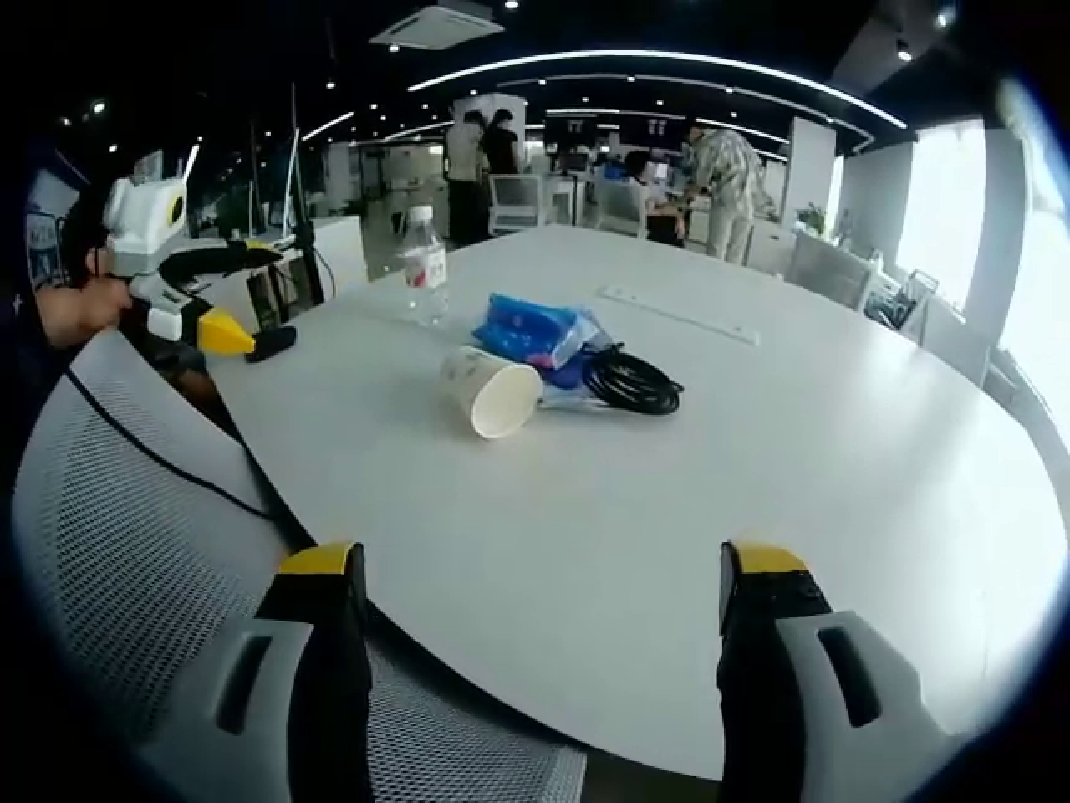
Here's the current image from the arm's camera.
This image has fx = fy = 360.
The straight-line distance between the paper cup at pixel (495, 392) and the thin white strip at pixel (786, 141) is 6.1 metres.
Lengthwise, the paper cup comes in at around 0.1 metres.
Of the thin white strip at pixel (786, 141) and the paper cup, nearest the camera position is the paper cup.
